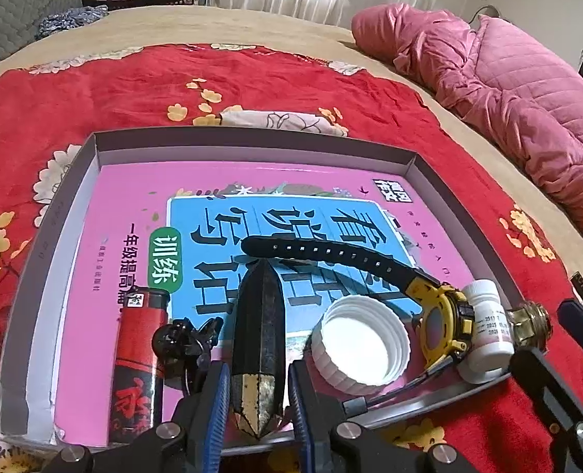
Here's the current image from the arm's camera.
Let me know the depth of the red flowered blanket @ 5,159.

Roughly 202mm.

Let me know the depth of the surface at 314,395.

Roughly 89mm.

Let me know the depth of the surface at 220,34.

Roughly 705mm.

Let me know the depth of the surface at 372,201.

Roughly 264mm.

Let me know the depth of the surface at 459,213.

Roughly 250mm.

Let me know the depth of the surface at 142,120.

Roughly 268mm.

